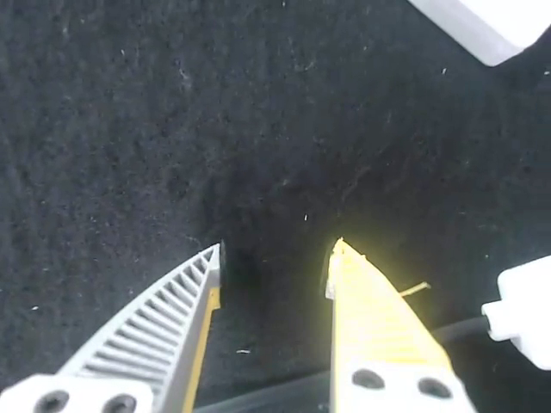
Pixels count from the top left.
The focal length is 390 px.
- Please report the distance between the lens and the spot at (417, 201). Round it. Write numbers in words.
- five inches
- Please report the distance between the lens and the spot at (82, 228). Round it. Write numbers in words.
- five inches
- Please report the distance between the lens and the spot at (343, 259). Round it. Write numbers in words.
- four inches
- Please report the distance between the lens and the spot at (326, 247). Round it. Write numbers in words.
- five inches
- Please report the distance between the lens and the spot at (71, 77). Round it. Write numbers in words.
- five inches
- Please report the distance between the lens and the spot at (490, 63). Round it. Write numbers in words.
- five inches
